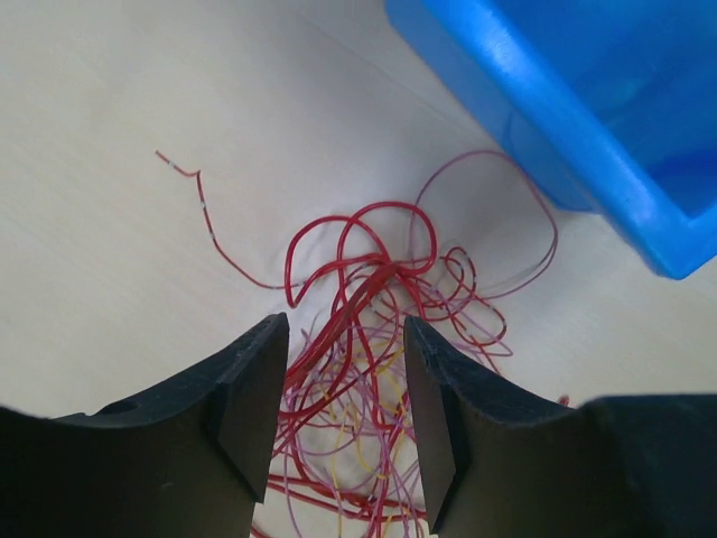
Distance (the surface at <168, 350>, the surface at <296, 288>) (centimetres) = 8.8
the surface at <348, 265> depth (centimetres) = 23.3
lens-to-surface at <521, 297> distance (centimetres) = 22.1
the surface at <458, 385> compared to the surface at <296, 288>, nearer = surface at <458, 385>
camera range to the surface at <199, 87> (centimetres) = 23.2
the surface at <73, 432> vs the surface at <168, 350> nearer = surface at <73, 432>
